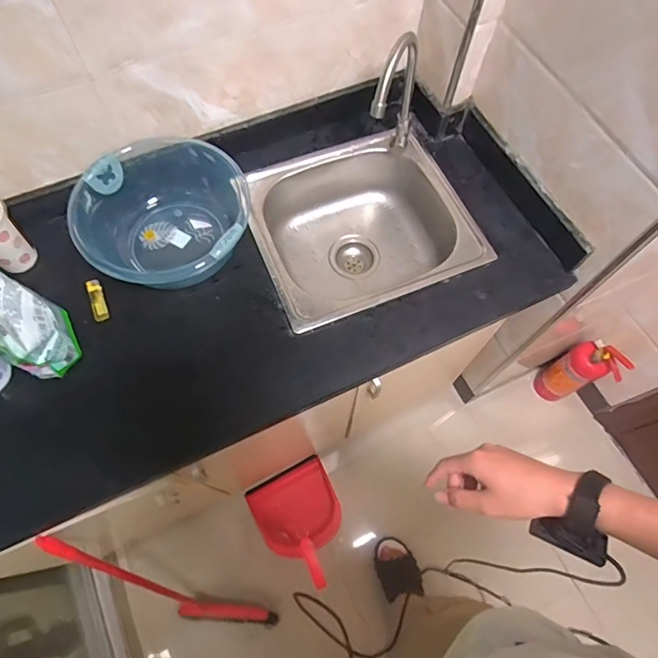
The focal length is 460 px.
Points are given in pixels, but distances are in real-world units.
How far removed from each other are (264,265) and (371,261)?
28.8 centimetres

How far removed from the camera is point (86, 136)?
78.3cm

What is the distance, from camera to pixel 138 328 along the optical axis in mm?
791

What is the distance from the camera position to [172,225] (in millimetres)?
860

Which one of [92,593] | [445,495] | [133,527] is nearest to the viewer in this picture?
[445,495]

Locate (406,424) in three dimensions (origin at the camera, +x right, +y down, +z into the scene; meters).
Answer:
(0.269, 0.333, 1.590)

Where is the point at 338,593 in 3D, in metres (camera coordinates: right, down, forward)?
(0.026, 0.758, 1.310)

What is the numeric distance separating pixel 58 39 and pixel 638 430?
1701 mm

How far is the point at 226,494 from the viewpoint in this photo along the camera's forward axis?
4.477 ft

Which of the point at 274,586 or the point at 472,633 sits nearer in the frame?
the point at 472,633

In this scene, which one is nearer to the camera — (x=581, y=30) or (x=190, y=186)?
(x=581, y=30)

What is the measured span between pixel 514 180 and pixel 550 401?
0.995m

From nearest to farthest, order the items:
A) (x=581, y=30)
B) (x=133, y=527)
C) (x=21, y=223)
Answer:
(x=581, y=30)
(x=21, y=223)
(x=133, y=527)

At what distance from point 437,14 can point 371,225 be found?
0.411m

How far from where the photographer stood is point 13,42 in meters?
0.626

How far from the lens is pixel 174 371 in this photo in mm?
785

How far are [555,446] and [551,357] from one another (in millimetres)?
314

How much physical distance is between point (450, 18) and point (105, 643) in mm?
1616

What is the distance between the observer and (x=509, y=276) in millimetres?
850

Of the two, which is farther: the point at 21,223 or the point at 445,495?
the point at 21,223

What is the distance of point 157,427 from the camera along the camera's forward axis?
2.490 feet

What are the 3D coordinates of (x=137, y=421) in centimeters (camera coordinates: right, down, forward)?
(-31.6, 15.2, 75.7)

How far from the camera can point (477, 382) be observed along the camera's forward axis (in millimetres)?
1435
